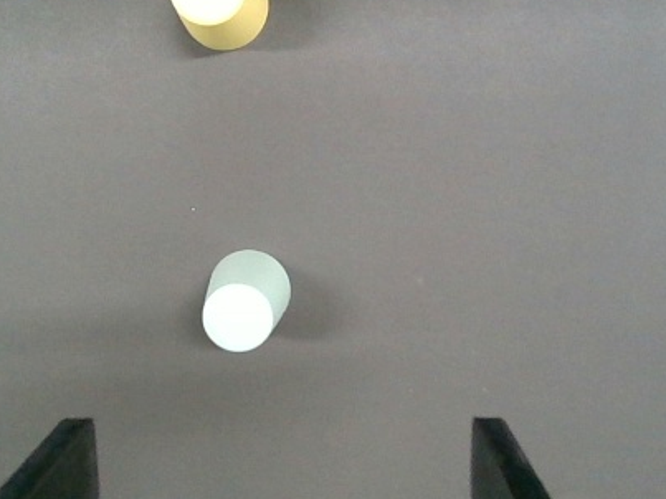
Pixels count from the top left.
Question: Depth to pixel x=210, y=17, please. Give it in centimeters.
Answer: Estimated at 46.2 centimeters.

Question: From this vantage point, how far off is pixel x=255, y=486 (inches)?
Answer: About 25.0 inches.

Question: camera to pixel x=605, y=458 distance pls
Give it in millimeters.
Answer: Looks like 632 millimeters.

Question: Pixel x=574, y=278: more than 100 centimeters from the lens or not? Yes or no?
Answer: no

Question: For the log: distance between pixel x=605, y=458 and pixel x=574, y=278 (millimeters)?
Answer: That's roughly 184 millimeters.

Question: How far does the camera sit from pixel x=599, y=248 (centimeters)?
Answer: Around 58.9 centimeters.

